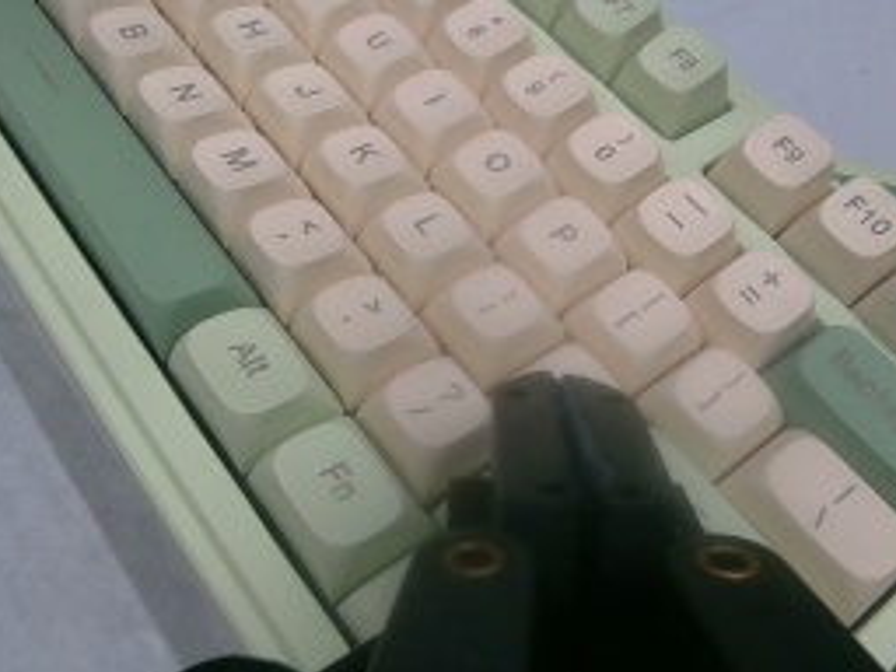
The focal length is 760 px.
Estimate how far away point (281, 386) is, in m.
0.109
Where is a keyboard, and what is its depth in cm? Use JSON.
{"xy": [341, 208], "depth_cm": 13.0}
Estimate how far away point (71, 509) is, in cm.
12.4
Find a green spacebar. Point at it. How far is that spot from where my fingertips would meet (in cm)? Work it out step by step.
Where the fingertips would meet: at (552, 464), depth ≈ 11.2 cm
Green spacebar: at (162, 260), depth ≈ 11.7 cm
Ahead = object depth − fingertip depth = 11.7 − 11.2 = 0.5 cm
Right of the fingertips ≈ -6.0 cm
Down from the fingertips ≈ -3.1 cm
Total distance = √(ahead² + right² + down²) = √(0.5² + (-6.0)² + (-3.1)²) = 6.8 cm
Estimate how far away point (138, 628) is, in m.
0.117
